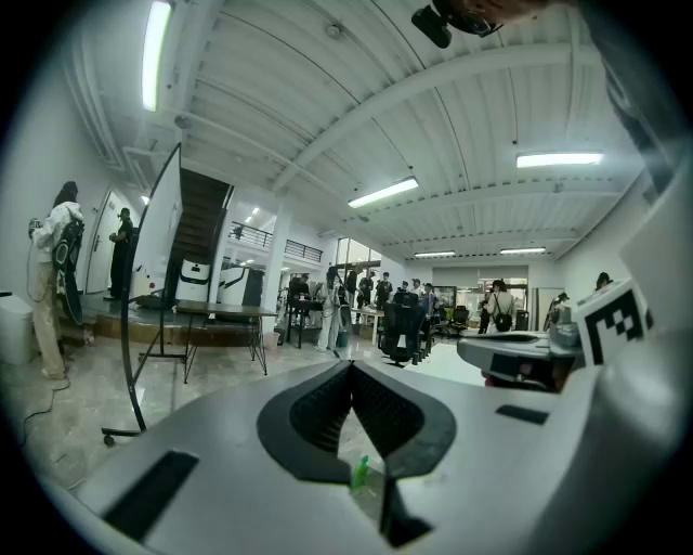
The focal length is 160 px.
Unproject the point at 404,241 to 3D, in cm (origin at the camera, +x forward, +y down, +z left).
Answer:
(485.1, -111.2, -165.3)

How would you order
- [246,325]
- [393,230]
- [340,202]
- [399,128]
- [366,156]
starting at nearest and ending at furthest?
[399,128], [366,156], [246,325], [340,202], [393,230]

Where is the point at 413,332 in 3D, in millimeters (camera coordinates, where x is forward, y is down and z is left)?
(1913, 685, -776)

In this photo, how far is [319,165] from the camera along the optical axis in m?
2.22

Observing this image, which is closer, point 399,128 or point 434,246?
point 399,128

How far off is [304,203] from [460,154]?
114.13 inches

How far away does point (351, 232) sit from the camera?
14.213 feet

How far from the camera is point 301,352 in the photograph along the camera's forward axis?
2594mm

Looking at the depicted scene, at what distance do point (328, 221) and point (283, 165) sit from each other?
169.9cm

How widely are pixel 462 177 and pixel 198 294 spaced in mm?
4898

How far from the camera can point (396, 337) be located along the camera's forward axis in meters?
1.94

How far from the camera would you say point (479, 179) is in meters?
1.88

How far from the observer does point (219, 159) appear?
1909 mm

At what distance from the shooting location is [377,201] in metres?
3.02

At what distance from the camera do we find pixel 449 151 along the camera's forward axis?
1.59 m

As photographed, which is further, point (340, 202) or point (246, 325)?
point (340, 202)

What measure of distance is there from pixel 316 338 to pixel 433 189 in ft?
12.40
